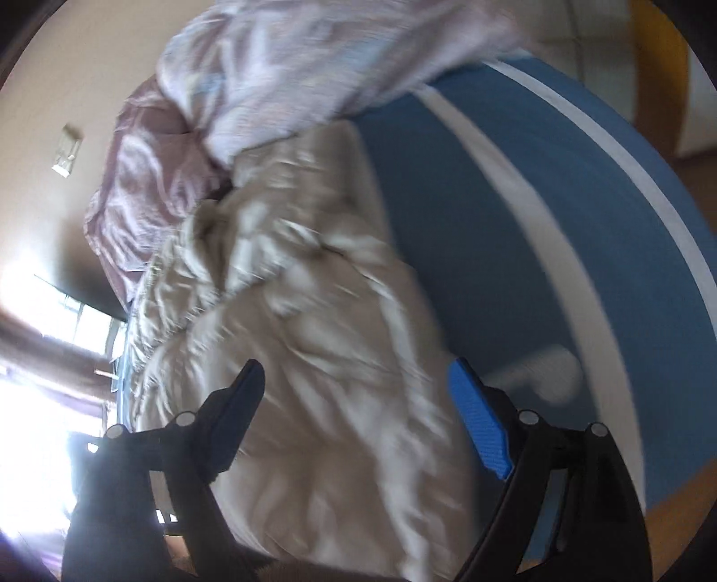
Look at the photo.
The spot at (524, 472) is it farther from camera than the jacket seen at (305, 314)? Yes or no?
No.
Out of the spot at (206, 445) and the spot at (370, 291), which one is the farther away?
The spot at (370, 291).
Looking at this photo, what's the depth of the spot at (551, 292)?
6.3 inches.
